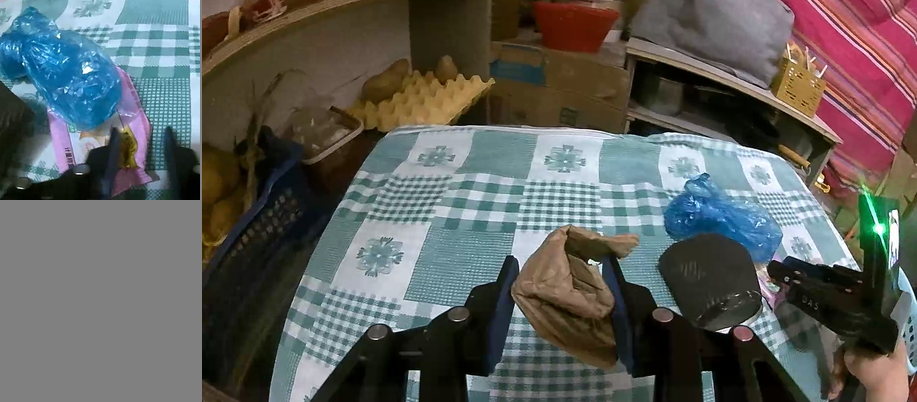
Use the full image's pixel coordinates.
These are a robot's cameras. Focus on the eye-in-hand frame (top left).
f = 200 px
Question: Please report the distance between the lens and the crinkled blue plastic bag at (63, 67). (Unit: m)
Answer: approx. 0.119 m

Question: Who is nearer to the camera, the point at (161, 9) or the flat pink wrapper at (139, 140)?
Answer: the flat pink wrapper at (139, 140)

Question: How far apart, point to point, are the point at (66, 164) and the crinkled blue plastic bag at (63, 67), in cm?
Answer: approx. 6.0 cm

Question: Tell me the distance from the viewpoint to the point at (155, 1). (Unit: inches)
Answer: approx. 8.4 in

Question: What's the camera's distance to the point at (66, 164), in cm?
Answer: approx. 12.0 cm

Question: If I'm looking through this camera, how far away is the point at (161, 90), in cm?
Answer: approx. 14.5 cm

